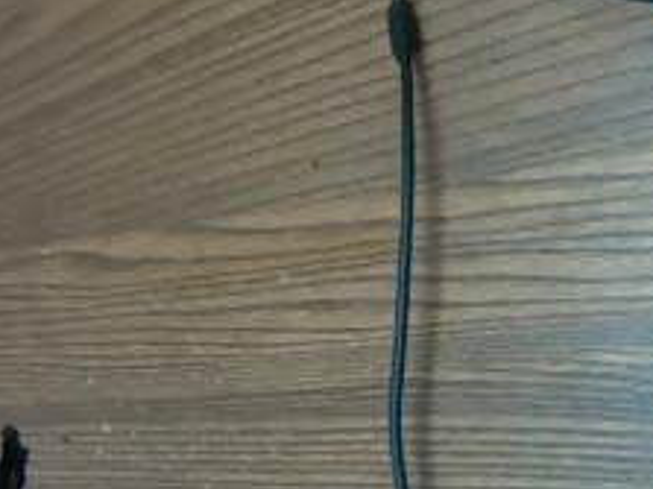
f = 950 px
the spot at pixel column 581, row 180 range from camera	0.332 m
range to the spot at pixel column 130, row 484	0.444 m
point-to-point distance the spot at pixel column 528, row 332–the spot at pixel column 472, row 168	0.065 m
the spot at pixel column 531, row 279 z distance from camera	0.342 m
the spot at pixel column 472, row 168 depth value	0.356 m
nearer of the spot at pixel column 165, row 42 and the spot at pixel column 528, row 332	The spot at pixel column 528, row 332
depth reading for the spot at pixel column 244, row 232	0.415 m
